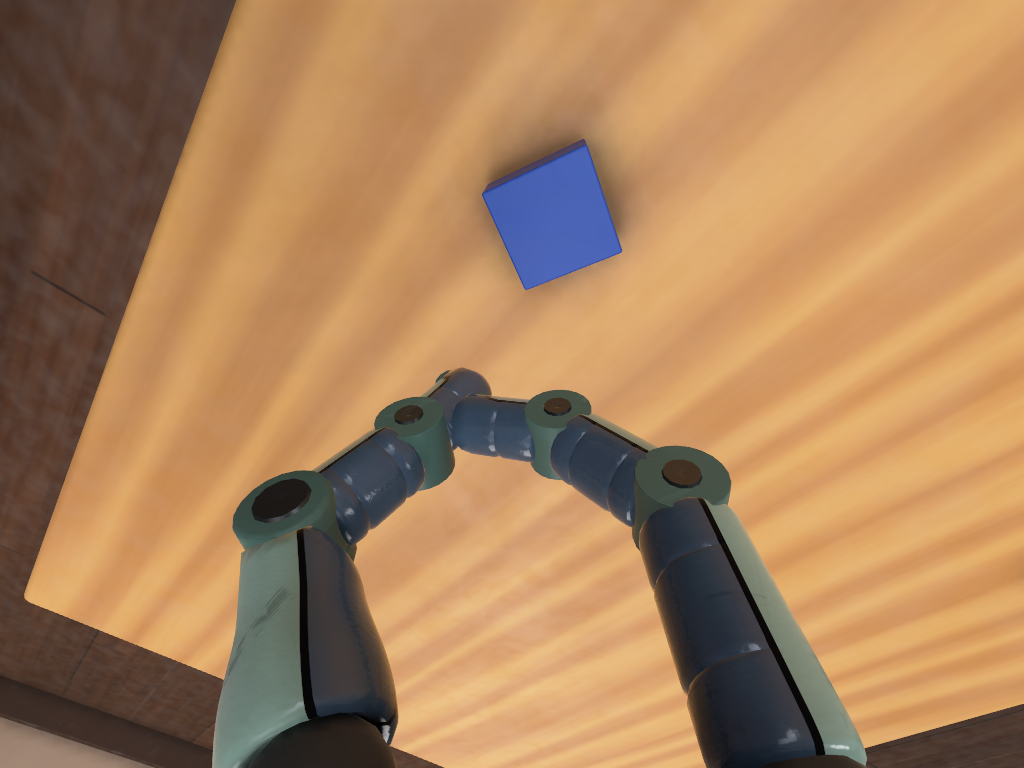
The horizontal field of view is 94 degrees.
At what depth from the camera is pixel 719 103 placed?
0.182 meters

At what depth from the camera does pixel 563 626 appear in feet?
1.250

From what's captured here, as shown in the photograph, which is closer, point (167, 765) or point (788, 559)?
point (788, 559)

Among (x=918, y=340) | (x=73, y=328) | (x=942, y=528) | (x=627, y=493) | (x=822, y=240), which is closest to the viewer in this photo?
(x=627, y=493)

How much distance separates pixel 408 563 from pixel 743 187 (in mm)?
315

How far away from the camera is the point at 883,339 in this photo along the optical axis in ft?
0.751

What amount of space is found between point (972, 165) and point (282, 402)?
0.341 m

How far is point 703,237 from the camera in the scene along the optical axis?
210 mm

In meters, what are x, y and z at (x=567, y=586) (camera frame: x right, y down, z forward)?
(0.041, 0.149, 0.352)

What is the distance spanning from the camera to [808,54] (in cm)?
17.2

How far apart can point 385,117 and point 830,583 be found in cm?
38.8

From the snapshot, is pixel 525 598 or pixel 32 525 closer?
pixel 525 598

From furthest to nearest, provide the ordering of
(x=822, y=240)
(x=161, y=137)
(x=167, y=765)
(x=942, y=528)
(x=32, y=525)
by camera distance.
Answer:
(x=167, y=765) > (x=32, y=525) > (x=161, y=137) > (x=942, y=528) > (x=822, y=240)

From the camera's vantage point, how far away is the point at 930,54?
0.556 ft

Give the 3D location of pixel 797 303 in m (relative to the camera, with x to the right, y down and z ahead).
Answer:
(0.133, -0.037, 0.223)

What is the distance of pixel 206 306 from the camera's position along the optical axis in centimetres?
24.8

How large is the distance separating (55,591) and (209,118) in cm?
44.8

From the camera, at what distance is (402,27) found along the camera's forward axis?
0.581 feet

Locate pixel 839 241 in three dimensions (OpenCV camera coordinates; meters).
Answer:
(0.141, -0.061, 0.206)

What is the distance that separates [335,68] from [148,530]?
0.350m

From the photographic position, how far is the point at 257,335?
255 millimetres

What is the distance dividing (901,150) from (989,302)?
8.9 cm

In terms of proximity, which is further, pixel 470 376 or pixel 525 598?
pixel 525 598
